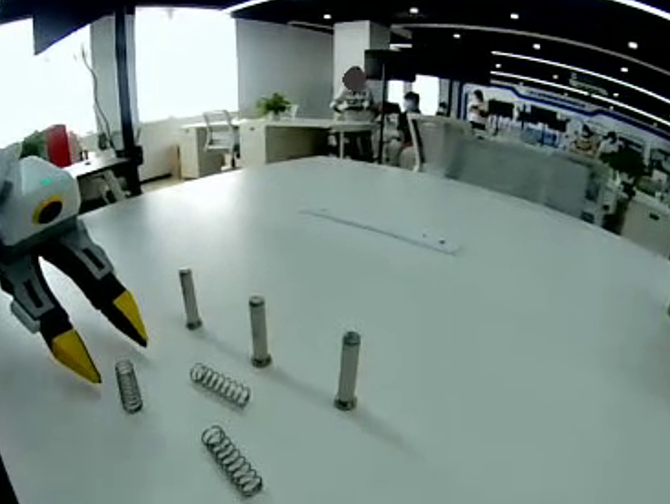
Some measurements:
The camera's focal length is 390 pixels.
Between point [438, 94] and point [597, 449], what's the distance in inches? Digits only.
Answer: 217.5
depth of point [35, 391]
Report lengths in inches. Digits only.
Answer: 9.5
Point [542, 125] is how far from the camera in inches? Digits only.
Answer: 188.4
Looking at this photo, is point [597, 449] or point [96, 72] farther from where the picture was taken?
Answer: point [96, 72]
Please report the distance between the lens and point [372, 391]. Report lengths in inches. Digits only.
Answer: 10.9
